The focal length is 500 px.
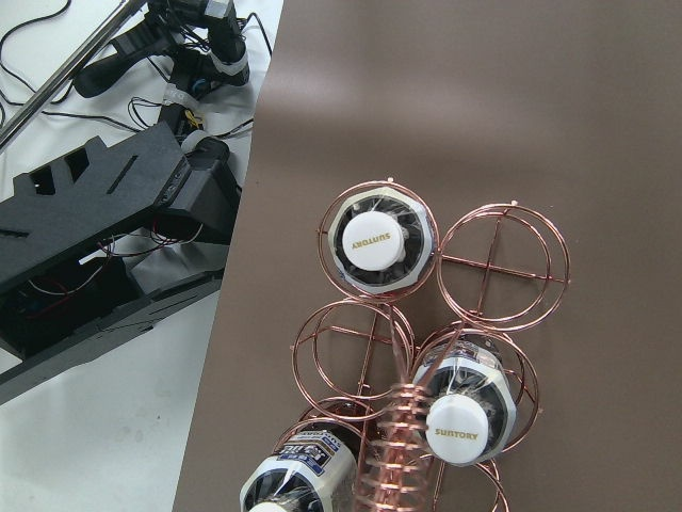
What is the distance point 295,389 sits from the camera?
0.48 meters

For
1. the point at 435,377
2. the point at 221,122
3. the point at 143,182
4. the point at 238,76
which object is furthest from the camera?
the point at 221,122

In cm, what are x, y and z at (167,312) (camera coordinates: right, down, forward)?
(-19.3, 5.9, 55.1)

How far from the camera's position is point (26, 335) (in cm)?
50.2

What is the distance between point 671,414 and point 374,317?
0.26 metres

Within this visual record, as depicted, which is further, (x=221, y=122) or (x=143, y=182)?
(x=221, y=122)

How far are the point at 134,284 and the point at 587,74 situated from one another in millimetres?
526

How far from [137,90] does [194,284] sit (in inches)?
11.64

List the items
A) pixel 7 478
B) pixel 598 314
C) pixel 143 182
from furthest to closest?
pixel 7 478 > pixel 143 182 > pixel 598 314

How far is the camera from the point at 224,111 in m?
0.60

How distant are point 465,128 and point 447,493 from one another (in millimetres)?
331

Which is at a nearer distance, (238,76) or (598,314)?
(598,314)

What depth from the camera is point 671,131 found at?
1.368 feet

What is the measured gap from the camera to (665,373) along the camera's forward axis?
0.42m

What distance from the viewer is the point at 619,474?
0.42 m

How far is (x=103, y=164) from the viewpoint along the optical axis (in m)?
0.51

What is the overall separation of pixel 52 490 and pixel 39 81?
533 millimetres

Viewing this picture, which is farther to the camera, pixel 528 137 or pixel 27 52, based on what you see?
pixel 27 52

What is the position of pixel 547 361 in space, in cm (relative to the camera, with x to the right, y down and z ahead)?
(18.1, 9.0, 43.5)

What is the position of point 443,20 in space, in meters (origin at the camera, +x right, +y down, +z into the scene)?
(0.094, -0.218, 0.454)

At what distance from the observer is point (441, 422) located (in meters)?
0.25

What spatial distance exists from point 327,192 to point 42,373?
375 millimetres

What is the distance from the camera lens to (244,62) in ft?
1.81
